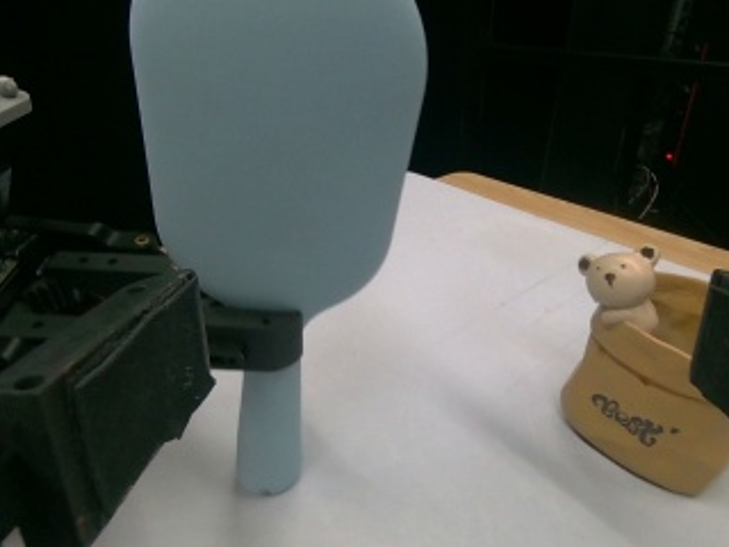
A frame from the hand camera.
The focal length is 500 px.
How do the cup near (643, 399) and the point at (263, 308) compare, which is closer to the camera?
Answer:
The point at (263, 308)
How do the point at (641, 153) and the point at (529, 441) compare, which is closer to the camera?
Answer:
The point at (529, 441)
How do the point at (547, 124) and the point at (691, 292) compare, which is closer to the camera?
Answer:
The point at (691, 292)
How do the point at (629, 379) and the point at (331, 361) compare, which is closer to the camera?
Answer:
The point at (629, 379)
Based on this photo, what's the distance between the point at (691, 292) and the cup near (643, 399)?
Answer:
2.7 in
